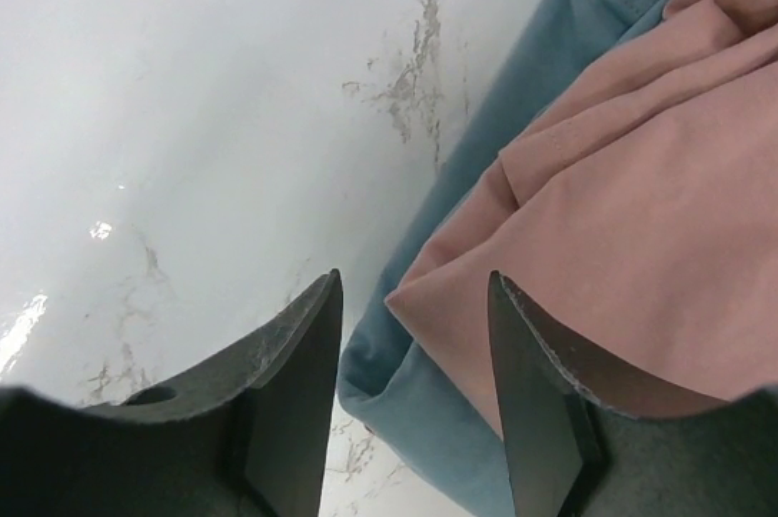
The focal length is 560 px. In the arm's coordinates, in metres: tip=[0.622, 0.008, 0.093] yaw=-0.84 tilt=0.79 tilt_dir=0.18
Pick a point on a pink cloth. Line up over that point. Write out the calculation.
Pink cloth: at (685, 210)
Going straight down, the gripper lands at: (325, 233)
Error right in the picture ≈ 0.093 m
Error up in the picture ≈ 0.014 m
Picture right, in the arm's axes = (cos(yaw), sin(yaw)) = (cos(-0.84), sin(-0.84)) = (0.667, -0.745)
Picture up, in the arm's axes = (-sin(yaw), cos(yaw)) = (0.745, 0.667)
Move = error right · picture right + error up · picture up = 0.093 · (0.667, -0.745) + 0.014 · (0.745, 0.667) = (0.072, -0.060) m
Goal = tip + move = (0.622, 0.008) + (0.072, -0.060) = (0.694, -0.052) m
Distance to move = √(0.072² + (-0.060)²) = 0.094 m
Lined up already (within 0.02 m)? 0.094 ≥ 0.02, so no
